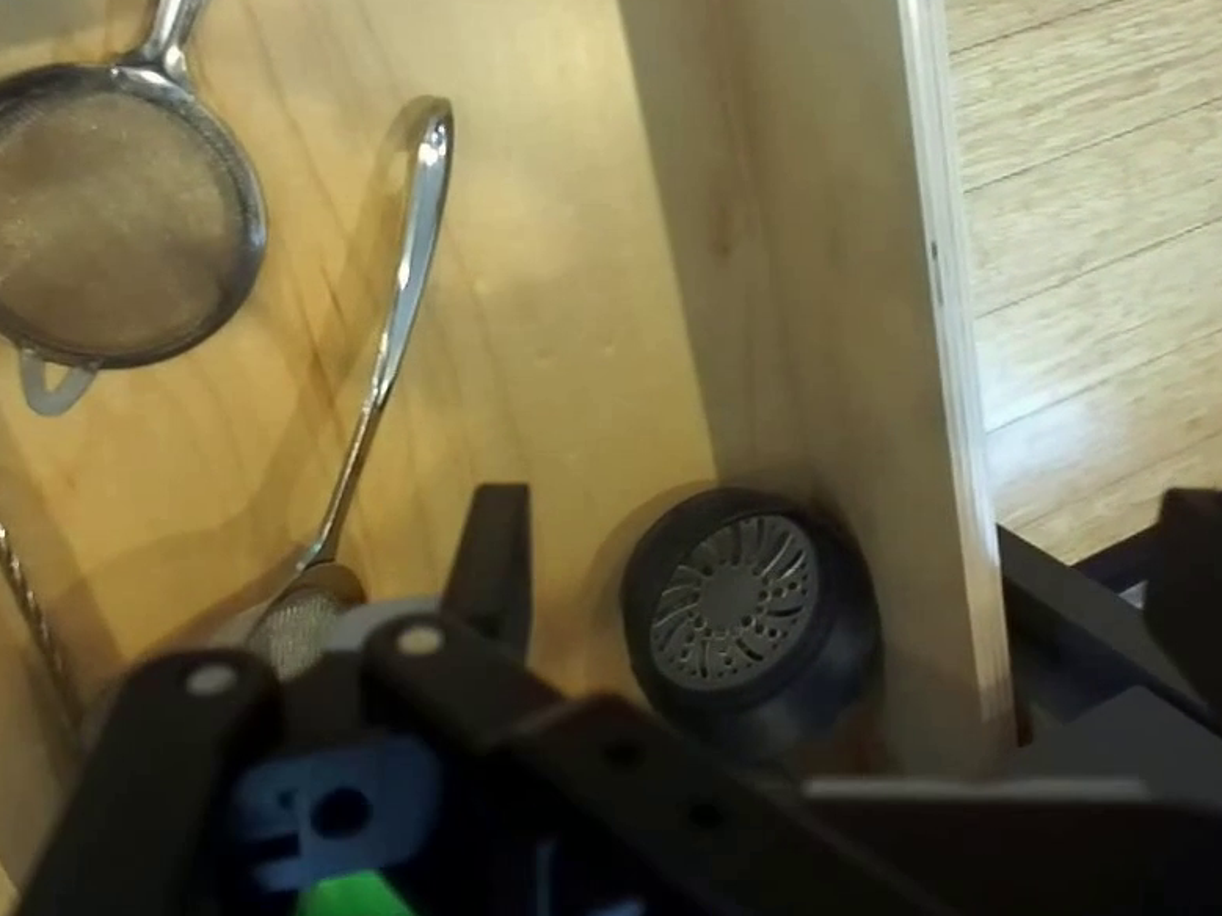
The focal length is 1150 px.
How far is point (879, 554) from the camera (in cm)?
37.3
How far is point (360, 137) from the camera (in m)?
0.31
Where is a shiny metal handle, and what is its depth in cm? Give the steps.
Pixel: (433, 110)
Opposite edges: (332, 556), (440, 100)
Span in pixels = sqrt((440 - 332)**2 + (556 - 100)**2) = 469 px
True span ~ 13.6 cm
Depth = focal length * true span / span in pixels = 1150 * 13.6 / 469 = 33.3 cm
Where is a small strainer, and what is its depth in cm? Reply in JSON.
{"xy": [91, 199], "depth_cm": 28.6}
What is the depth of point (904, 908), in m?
0.07
